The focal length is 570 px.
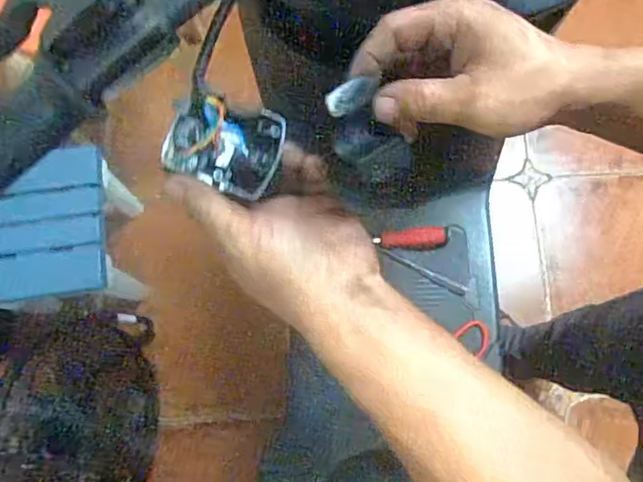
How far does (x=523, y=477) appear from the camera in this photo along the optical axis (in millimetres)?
258

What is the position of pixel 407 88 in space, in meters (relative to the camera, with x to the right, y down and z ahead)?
(0.046, -0.082, 0.303)

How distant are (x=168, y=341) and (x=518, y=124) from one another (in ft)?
3.565

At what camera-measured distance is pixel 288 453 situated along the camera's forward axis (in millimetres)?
1227

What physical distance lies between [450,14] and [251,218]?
5.84 inches

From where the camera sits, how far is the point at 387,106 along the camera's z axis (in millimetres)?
308

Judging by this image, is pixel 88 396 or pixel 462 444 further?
pixel 88 396

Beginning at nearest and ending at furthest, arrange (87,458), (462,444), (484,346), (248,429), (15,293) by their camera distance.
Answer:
(462,444) → (484,346) → (15,293) → (87,458) → (248,429)

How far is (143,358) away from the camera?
1.205 m

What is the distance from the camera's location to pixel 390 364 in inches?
11.30

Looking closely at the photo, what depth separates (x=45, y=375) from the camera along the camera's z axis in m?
1.095

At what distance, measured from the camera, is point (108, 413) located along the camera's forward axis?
1133 mm

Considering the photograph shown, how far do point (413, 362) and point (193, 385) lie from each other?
102.4cm

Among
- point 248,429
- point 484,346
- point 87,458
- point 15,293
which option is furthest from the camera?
point 248,429

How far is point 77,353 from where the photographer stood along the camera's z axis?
1136 mm

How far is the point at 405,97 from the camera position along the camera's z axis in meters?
0.303

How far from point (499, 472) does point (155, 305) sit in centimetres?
110.4

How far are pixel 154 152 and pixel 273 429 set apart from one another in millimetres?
656

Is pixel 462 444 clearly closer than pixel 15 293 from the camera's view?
Yes

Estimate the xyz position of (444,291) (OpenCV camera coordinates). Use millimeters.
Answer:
(200, 82, 909)

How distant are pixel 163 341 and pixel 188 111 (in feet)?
3.294

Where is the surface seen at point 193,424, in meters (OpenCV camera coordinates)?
(-0.266, 0.382, 1.196)

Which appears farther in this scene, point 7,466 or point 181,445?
point 181,445
